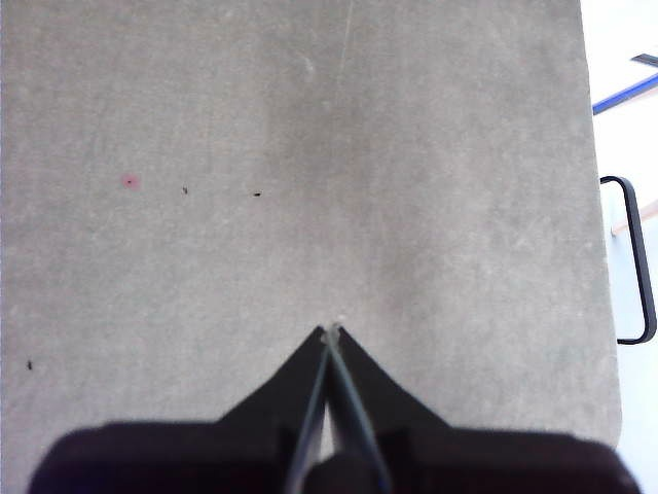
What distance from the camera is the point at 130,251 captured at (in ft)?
1.05

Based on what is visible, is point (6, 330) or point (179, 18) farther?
point (179, 18)

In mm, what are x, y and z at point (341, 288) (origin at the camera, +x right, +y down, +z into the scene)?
(4, 35, 380)

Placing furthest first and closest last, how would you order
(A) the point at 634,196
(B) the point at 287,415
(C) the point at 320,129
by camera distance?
1. (A) the point at 634,196
2. (C) the point at 320,129
3. (B) the point at 287,415

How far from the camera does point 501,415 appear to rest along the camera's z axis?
1.394 ft

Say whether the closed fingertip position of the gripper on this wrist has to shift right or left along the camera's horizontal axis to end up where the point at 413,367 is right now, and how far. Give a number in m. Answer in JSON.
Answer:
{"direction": "right", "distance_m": 0.066}

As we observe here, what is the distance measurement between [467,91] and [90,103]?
33.7 centimetres

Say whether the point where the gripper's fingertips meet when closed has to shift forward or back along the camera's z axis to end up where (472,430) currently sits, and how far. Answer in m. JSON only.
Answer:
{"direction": "back", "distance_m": 0.074}

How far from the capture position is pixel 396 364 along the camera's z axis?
1.283ft

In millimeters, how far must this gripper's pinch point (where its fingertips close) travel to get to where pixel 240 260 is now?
229

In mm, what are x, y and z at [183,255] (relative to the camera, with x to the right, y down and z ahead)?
(-111, 7, 334)

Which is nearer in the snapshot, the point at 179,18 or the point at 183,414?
the point at 183,414

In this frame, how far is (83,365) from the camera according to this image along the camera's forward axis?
0.30 meters

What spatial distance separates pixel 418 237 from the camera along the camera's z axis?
1.371 ft

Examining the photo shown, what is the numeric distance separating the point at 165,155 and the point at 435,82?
10.37 inches

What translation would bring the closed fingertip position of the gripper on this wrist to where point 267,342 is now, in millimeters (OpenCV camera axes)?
(-52, 47, 217)

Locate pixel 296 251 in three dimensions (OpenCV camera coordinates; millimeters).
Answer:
(-32, 5, 369)

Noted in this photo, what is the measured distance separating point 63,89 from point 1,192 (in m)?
0.08

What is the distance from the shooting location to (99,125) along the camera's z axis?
0.32m

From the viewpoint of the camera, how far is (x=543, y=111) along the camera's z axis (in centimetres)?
50.3

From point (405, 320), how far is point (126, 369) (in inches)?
8.64

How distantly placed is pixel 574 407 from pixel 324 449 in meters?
0.27

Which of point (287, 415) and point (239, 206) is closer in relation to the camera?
point (287, 415)

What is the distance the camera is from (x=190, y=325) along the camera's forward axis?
33.0cm

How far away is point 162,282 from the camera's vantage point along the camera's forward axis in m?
0.33

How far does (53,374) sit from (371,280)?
9.29 inches

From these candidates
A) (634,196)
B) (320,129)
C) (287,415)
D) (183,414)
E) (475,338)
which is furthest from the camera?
(634,196)
